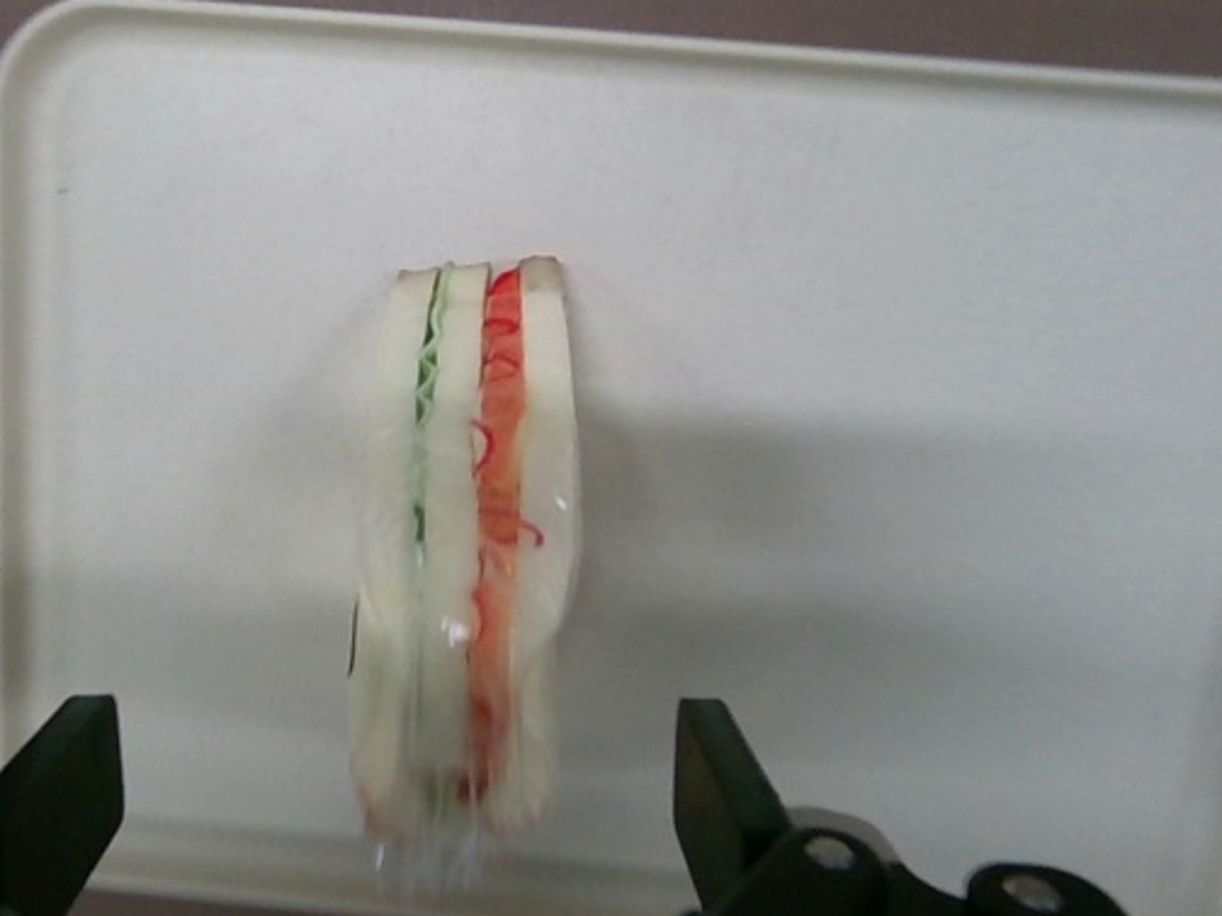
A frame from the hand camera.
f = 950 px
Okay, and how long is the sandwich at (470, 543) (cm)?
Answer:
14.0 cm
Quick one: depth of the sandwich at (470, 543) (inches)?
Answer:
8.1 in
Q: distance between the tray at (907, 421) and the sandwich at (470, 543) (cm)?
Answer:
13.9 cm
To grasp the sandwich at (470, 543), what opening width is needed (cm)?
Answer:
4.9 cm
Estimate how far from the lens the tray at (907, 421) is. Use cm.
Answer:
26.4 cm
